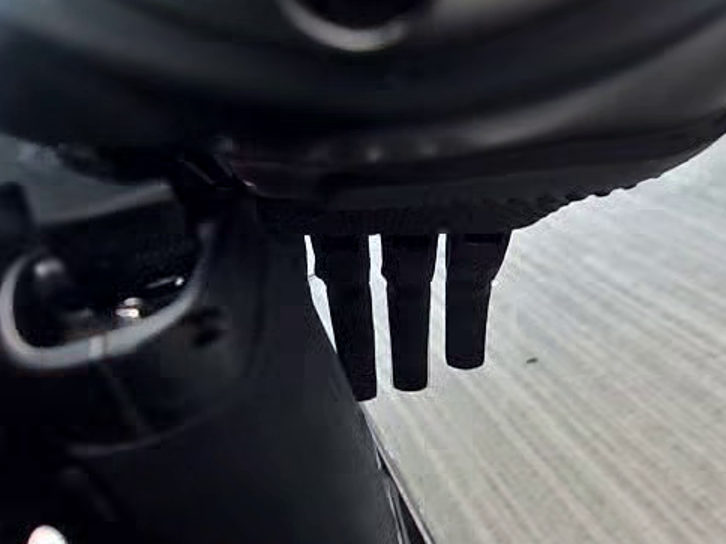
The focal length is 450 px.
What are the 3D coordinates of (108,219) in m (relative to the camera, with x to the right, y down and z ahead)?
(-0.029, -0.006, 0.052)

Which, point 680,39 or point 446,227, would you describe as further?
point 446,227

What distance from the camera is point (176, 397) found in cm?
5.4

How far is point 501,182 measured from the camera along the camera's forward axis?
6.6cm

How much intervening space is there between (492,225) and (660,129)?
0.092 feet

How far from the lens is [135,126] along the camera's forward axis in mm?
54

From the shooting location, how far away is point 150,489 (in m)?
0.055

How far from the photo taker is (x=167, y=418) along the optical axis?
0.177 ft

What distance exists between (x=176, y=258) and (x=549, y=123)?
5.1 cm

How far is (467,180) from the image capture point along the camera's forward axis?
0.064 metres

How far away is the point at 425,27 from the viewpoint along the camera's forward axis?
5.1cm

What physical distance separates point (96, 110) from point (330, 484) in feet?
0.197

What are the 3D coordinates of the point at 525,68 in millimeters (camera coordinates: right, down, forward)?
(20, -25, 54)

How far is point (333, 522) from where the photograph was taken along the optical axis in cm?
7.1

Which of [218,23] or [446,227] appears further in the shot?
[446,227]

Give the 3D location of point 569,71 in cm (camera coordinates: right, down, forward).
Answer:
(2.5, -2.5, 5.5)

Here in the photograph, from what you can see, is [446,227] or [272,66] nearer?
[272,66]

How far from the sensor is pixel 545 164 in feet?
0.208

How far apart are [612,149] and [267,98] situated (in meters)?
0.047

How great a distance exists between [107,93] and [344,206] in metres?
0.032

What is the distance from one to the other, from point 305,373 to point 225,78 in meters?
0.039
